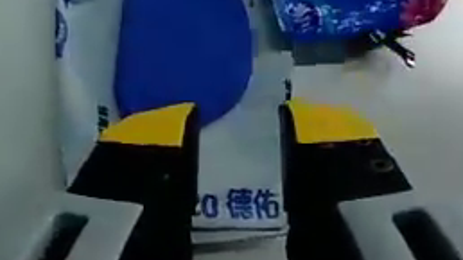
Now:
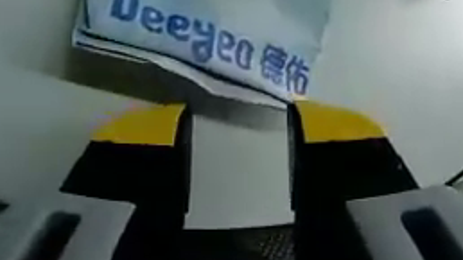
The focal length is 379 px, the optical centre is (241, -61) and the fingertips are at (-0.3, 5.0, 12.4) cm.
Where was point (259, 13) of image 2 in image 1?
[217, 163]
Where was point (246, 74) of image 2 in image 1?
[215, 221]
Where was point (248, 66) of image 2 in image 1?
[216, 213]
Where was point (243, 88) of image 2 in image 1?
[215, 232]
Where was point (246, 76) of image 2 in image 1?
[215, 222]
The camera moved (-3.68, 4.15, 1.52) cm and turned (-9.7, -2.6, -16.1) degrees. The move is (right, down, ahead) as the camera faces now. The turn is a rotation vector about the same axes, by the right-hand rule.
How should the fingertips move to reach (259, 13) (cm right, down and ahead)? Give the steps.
Same point in image 1: (217, 163)
Lens distortion: too large to triangulate
Depth ≈ 16.1 cm
Right of the camera = (x - centre x) · depth / focal length = (259 - 241) · 16.1 / 379 = 0.8 cm
Down from the camera = (y - centre y) · depth / focal length = (13 - (-61)) · 16.1 / 379 = 3.1 cm
Offset = (right, down, depth) - fingertips = (0.8, 3.1, 16.1) - (-0.3, 5.0, 12.4) = (1.1, -1.9, 3.7) cm
Between the fingers? no
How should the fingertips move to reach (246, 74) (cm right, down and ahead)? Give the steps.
Same point in image 1: (215, 221)
Lens distortion: too large to triangulate
Depth ≈ 13.5 cm
Right of the camera ≈ 0.2 cm
Down from the camera ≈ 5.0 cm
Offset = (right, down, depth) - fingertips = (0.2, 5.0, 13.5) - (-0.3, 5.0, 12.4) = (0.5, 0.0, 1.1) cm
Between the fingers? maybe
